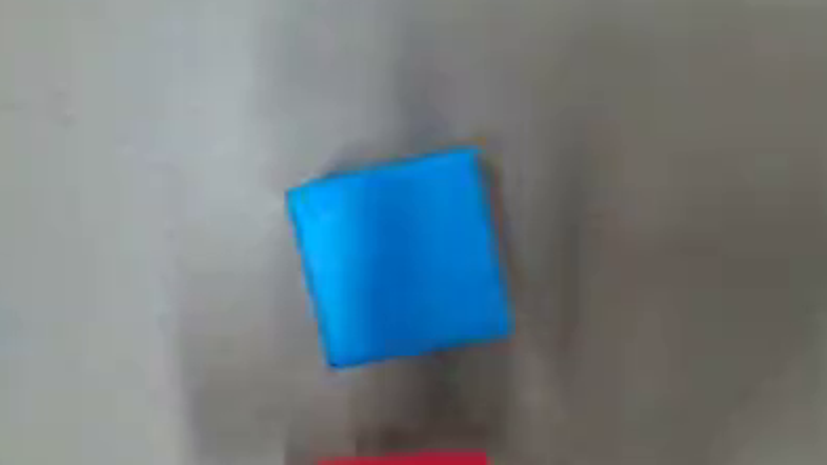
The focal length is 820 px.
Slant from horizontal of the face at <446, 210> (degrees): 2°
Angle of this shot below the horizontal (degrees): 83°
